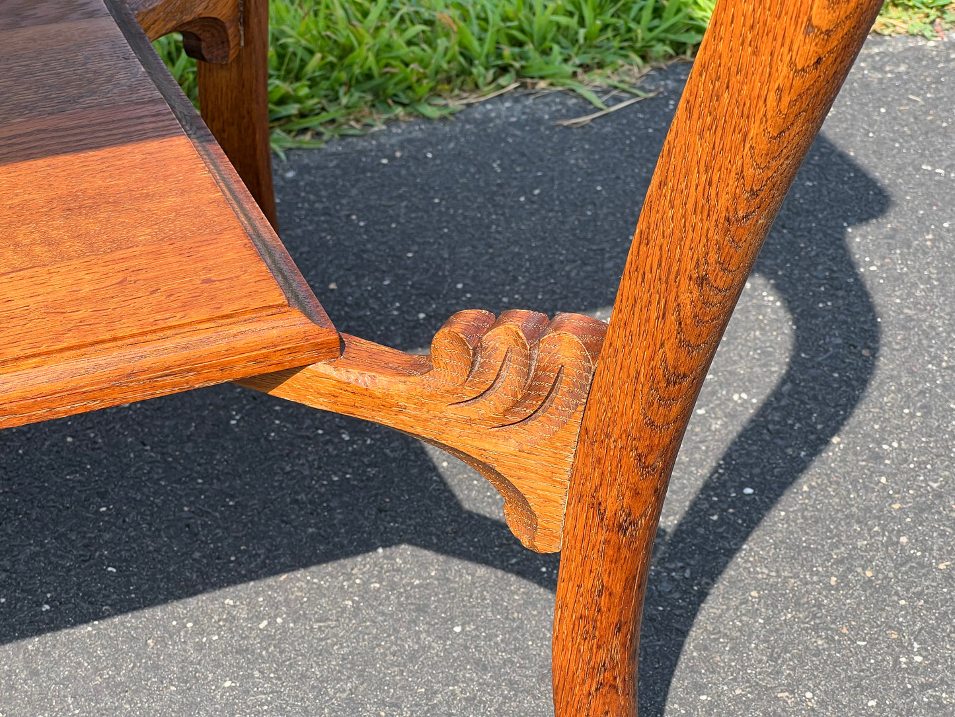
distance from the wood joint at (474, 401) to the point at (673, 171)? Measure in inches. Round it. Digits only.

5

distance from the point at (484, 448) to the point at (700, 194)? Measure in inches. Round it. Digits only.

6

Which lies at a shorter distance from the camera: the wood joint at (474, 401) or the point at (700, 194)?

point at (700, 194)

